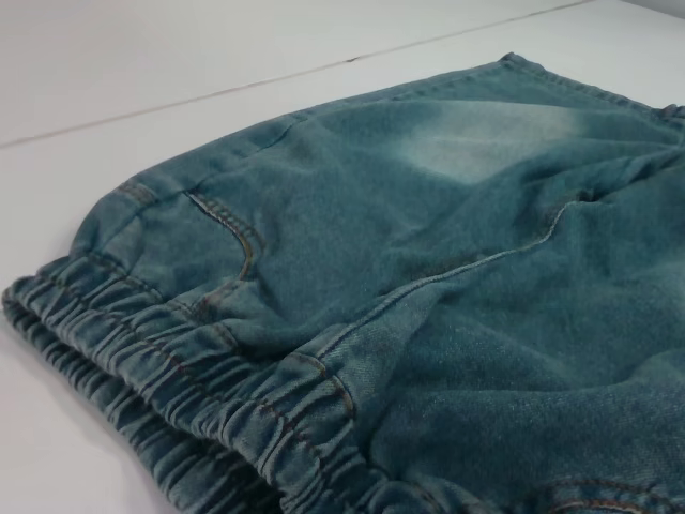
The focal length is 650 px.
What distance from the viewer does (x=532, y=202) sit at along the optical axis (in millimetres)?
362

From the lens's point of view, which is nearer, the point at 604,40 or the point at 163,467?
the point at 163,467

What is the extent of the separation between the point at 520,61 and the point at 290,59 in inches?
8.69

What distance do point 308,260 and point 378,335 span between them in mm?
69

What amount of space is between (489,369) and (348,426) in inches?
2.77

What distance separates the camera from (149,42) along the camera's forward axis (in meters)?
0.56

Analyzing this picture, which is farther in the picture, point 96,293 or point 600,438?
point 96,293

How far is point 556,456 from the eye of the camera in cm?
22.5

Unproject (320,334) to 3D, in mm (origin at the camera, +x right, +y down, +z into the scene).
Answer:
(-6, 29, 251)

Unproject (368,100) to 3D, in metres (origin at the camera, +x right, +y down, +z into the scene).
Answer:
(0.025, -0.121, 0.491)

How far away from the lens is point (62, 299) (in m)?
0.26

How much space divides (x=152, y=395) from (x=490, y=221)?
0.656 ft

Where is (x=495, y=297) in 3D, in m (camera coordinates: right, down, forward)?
(0.073, 0.017, 0.298)

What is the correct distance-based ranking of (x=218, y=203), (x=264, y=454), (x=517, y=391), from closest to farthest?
(x=264, y=454) < (x=517, y=391) < (x=218, y=203)

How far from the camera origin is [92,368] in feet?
0.80

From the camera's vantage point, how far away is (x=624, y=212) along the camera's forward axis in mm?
363

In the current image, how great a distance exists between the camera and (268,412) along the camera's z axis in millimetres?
217

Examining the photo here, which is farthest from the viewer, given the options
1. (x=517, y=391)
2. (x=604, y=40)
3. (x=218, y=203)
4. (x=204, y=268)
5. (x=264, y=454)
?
(x=604, y=40)

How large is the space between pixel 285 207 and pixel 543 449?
179mm

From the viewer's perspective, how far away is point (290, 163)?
0.38 metres

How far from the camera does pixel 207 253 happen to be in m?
0.30

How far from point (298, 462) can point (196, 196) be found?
0.17 meters

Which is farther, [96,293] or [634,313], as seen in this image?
[634,313]
